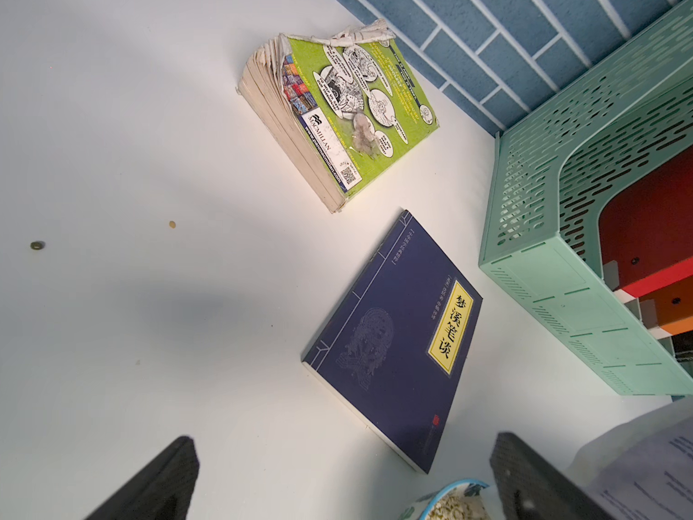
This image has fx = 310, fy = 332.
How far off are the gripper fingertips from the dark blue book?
about 167 millimetres
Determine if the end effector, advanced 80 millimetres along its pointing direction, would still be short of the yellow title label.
yes
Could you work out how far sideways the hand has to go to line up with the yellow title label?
right by 110 millimetres
